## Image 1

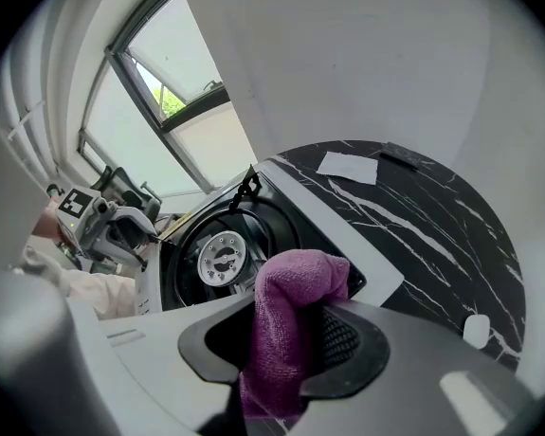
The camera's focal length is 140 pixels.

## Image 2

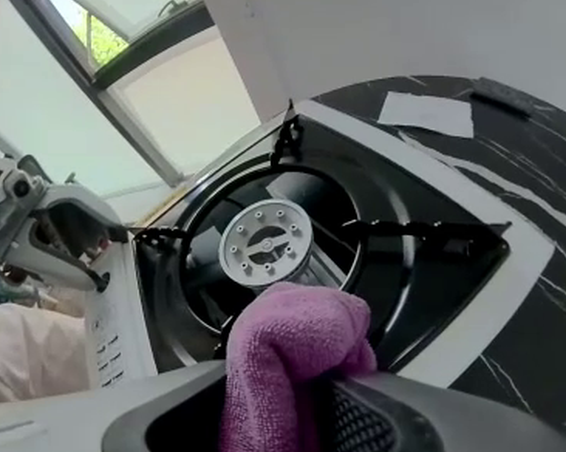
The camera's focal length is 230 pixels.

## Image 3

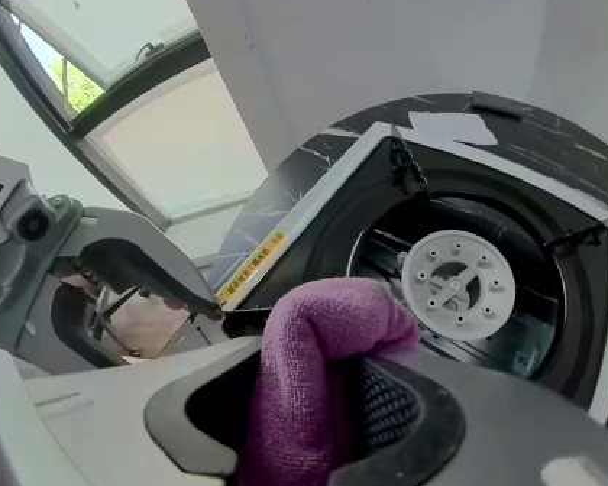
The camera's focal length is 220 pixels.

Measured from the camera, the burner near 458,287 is 11 centimeters away.
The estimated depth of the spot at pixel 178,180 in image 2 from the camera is 159 centimeters.
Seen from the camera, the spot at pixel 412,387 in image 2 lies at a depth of 7 centimeters.
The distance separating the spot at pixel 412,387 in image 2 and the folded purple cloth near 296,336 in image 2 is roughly 5 centimeters.
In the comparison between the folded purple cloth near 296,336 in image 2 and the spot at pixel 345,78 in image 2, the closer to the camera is the folded purple cloth near 296,336 in image 2.
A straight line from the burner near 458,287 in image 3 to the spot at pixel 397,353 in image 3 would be 7 centimeters long.
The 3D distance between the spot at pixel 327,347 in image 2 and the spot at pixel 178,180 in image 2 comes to 173 centimeters.
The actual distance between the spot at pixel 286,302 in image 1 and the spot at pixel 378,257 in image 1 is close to 9 centimeters.
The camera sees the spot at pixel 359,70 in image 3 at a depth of 47 centimeters.
